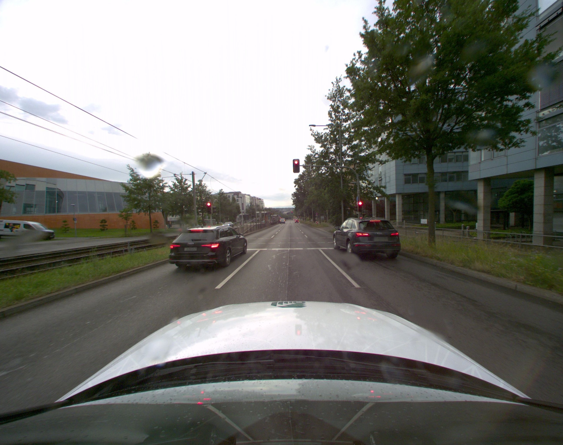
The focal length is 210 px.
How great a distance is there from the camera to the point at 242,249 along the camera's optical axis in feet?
31.4

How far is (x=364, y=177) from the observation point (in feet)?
77.6

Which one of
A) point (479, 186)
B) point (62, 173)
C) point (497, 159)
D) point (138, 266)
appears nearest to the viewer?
point (138, 266)

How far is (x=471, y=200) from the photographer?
3741 cm

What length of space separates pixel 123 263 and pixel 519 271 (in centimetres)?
1096

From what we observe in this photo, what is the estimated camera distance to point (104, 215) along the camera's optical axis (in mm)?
45559

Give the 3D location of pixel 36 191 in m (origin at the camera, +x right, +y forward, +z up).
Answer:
(-48.53, 41.11, 5.67)

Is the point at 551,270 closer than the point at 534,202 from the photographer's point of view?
Yes

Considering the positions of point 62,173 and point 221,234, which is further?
point 62,173

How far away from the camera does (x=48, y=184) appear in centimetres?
4114

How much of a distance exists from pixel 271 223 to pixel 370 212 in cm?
2810

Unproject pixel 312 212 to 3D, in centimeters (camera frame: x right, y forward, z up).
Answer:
(675, 5234, 216)

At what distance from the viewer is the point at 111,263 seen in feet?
23.5

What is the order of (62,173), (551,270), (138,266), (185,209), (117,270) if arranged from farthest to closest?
(62,173) → (185,209) → (138,266) → (117,270) → (551,270)

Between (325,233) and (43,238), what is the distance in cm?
3546

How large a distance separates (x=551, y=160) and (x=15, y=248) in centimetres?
4347

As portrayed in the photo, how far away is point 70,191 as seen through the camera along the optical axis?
1684 inches

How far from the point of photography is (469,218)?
37586 millimetres

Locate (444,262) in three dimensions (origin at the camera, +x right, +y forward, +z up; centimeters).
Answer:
(501, 665, -128)

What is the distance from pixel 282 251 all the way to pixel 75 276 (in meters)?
7.35

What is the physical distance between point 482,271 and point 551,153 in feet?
56.5

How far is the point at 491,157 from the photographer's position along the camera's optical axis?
18929 mm

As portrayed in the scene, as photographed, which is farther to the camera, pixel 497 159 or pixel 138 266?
pixel 497 159
